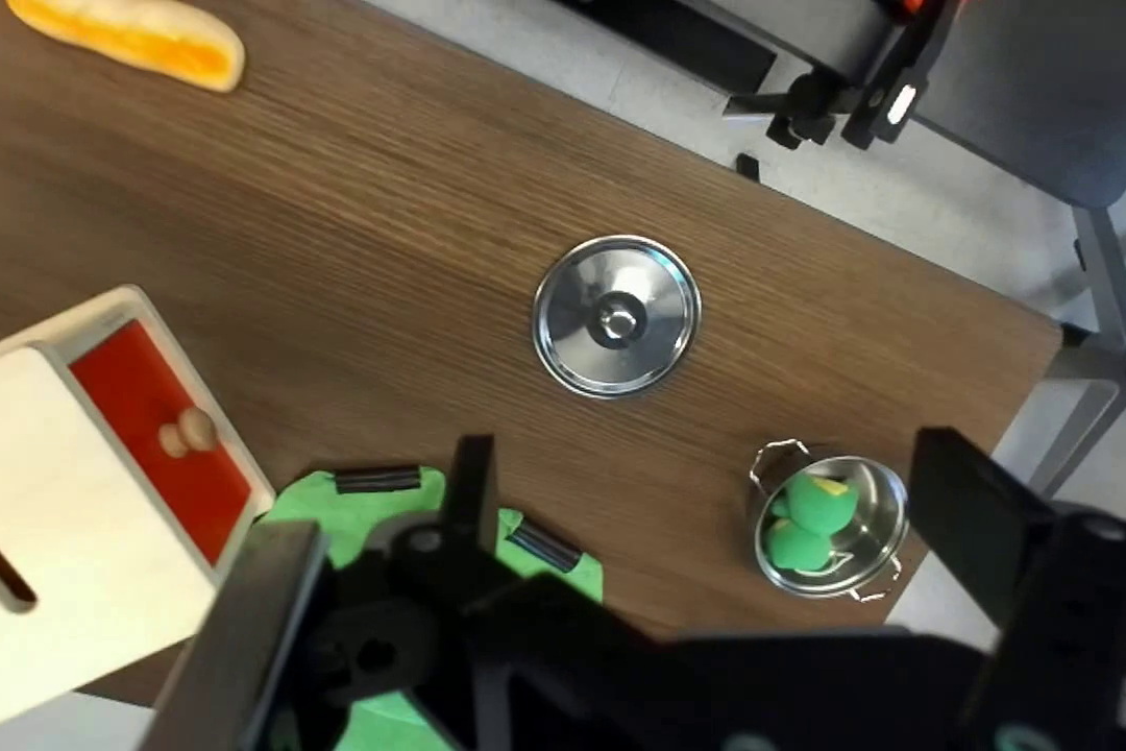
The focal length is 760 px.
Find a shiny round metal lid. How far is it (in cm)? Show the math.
Pixel: (616, 311)
Endpoints: (554, 376), (674, 255)
Apparent size = √((674 - 554)² + (376 - 255)²) = 170 px
Real size ≈ 9.8 cm
Depth = focal length · real size / apparent size = 760 · 9.8 / 170 = 43.8 cm
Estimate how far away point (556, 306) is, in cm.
43.5
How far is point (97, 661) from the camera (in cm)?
37.8
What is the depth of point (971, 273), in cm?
121.7
